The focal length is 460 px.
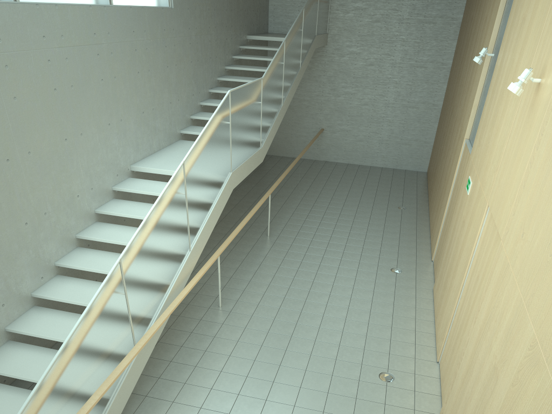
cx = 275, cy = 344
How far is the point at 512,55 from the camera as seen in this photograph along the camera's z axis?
4.69m

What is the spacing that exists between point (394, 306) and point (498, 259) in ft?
10.1

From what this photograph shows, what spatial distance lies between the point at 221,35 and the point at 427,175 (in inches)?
250

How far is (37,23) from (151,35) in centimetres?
244

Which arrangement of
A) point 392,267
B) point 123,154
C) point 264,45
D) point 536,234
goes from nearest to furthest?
point 536,234
point 123,154
point 392,267
point 264,45

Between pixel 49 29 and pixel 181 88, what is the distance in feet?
10.9

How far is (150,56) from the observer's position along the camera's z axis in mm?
6697

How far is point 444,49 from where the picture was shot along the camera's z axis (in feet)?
36.5

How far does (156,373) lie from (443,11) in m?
11.1

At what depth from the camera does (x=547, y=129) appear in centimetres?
315

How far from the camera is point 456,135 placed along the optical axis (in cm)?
796

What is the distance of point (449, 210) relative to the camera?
729cm

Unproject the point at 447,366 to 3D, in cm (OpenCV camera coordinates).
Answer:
(196, 26, 524)

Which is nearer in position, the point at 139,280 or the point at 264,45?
the point at 139,280

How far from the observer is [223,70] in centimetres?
946

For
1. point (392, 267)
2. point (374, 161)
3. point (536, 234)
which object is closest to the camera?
point (536, 234)

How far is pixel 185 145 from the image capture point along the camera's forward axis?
7768 millimetres

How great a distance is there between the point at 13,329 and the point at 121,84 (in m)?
3.63

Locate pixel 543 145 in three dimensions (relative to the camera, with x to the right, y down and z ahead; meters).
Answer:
(1.86, -1.38, 3.19)

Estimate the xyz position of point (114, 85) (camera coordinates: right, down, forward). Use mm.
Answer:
(-2116, -3383, 6002)

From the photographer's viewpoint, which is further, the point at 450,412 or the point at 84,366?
the point at 450,412

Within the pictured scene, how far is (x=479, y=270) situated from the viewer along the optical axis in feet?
14.9

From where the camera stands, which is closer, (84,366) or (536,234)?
(536,234)
